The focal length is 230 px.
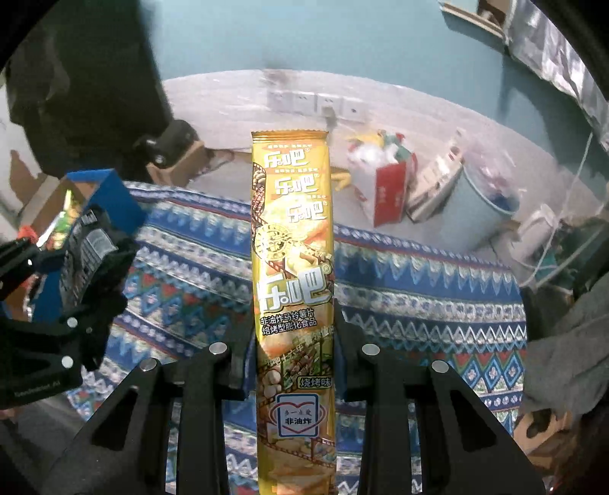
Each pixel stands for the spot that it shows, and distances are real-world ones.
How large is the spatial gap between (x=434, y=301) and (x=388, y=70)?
2.073 ft

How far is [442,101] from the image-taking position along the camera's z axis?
49.8cm

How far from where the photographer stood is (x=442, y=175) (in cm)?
60.4

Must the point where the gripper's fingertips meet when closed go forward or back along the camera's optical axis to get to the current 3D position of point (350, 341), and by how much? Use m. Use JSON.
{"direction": "back", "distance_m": 0.048}

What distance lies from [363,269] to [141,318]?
295mm

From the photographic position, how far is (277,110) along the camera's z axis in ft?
2.408

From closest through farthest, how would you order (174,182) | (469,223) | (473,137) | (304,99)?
1. (473,137)
2. (469,223)
3. (304,99)
4. (174,182)

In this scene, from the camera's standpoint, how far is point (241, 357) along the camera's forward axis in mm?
73

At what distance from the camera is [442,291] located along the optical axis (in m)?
0.257

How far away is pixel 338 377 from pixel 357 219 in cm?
75.3

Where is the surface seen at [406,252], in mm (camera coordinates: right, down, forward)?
(144, 7, 277)

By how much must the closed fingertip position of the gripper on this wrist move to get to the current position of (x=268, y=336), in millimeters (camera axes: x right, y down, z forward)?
(-12, 0, -40)

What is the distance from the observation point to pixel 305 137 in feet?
0.353

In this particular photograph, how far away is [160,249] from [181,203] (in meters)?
0.082

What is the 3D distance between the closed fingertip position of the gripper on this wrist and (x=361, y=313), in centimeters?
16.1

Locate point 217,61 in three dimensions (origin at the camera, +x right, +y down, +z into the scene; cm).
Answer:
(-27.2, -64.8, 60.2)

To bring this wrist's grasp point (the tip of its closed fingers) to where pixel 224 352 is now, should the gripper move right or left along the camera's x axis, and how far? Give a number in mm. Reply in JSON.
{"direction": "left", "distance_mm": 26}

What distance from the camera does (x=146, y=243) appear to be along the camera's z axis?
297mm

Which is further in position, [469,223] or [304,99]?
[304,99]

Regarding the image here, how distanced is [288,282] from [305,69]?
74.2 cm

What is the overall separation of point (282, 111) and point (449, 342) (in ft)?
2.677

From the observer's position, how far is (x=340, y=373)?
0.073 metres

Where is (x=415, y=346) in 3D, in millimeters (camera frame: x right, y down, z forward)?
(145, 120, 237)

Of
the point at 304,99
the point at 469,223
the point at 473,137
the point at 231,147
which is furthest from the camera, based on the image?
the point at 231,147

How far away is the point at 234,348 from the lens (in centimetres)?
7.8

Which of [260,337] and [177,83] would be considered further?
[177,83]

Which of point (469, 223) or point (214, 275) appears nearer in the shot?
point (214, 275)
